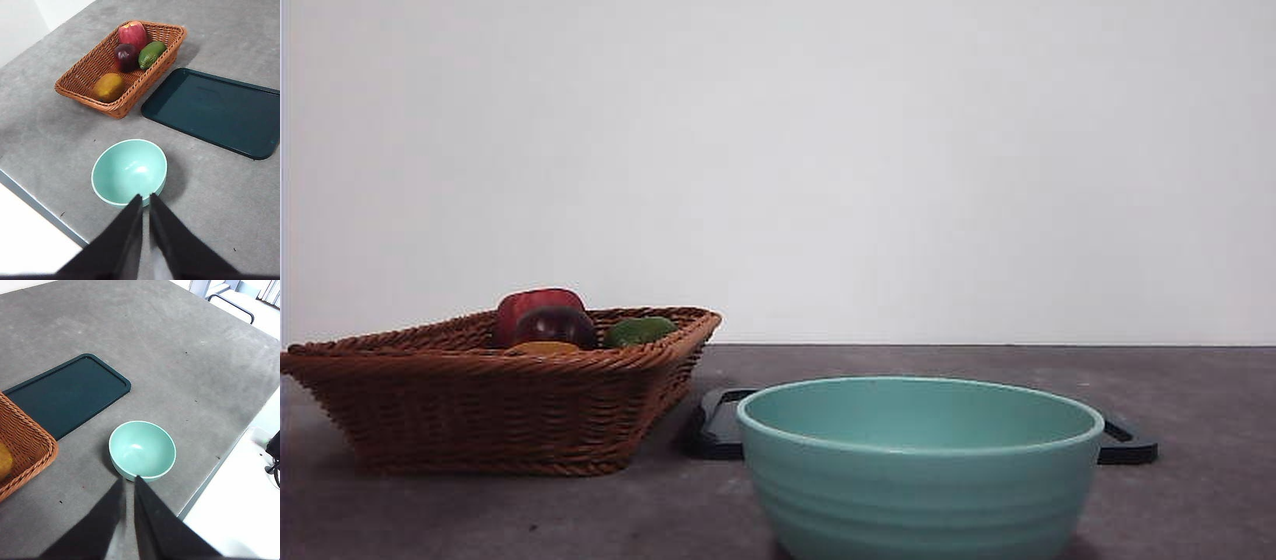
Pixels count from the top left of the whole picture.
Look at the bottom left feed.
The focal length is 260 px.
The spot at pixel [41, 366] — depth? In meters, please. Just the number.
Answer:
0.620
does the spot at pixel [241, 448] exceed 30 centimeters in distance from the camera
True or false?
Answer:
True.
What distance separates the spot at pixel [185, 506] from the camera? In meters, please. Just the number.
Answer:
0.470
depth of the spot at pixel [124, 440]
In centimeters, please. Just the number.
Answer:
50.0
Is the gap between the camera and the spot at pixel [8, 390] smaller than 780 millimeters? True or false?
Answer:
True.
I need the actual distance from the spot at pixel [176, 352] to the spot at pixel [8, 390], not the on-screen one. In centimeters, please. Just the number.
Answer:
46.2
